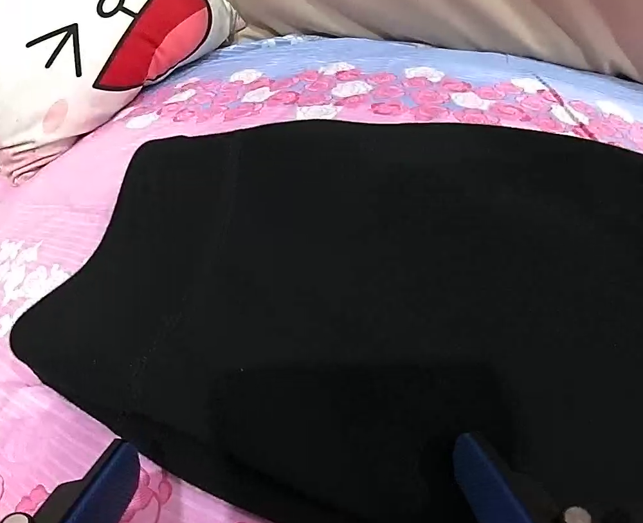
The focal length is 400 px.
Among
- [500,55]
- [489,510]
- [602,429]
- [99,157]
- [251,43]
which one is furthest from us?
[251,43]

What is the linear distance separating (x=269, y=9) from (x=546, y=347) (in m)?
0.504

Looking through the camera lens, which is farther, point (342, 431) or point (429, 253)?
point (429, 253)

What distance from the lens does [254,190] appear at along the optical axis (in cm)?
17.8

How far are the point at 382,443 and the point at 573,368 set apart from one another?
73 mm

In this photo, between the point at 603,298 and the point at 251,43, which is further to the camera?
the point at 251,43

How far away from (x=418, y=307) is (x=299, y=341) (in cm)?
4.3

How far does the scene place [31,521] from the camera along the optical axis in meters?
0.053

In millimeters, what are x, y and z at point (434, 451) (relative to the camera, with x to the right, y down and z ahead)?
(35, 56, 106)

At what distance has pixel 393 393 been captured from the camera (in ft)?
0.386

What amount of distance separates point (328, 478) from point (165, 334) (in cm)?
7.8

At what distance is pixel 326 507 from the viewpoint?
3.96 inches

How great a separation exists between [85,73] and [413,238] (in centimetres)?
41.6

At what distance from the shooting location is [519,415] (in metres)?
0.108

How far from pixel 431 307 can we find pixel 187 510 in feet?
0.364

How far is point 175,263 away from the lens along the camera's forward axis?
6.30 inches

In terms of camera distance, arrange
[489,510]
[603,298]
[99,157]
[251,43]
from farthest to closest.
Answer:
[251,43] → [99,157] → [603,298] → [489,510]

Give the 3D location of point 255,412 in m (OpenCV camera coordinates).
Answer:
(-0.021, 0.047, 0.117)

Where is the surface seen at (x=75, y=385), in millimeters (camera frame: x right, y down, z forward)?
(-94, 45, 124)

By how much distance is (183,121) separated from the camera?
34.3 cm

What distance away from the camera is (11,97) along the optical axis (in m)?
0.316

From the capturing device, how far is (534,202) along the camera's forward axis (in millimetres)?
162

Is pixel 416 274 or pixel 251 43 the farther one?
pixel 251 43
